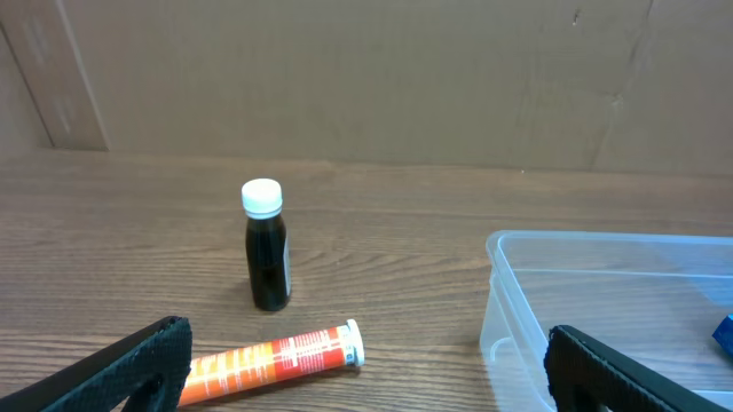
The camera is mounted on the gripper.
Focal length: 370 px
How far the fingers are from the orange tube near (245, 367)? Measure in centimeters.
approx. 18.8 cm

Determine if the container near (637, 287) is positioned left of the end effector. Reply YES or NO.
NO

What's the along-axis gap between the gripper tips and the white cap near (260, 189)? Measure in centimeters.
approx. 19.1 cm

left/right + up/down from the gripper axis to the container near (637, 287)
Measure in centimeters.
right: 21.5 cm, then down: 11.4 cm

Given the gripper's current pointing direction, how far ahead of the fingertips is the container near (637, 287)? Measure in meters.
approx. 0.165 m

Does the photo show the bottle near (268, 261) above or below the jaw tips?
above

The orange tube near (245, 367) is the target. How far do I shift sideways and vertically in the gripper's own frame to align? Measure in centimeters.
left: 8.2 cm, then down: 13.3 cm

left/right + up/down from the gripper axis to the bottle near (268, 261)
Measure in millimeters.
left: 80 mm, then down: 98 mm

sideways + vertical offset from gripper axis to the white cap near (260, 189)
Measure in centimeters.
left: 8.2 cm, then down: 4.0 cm

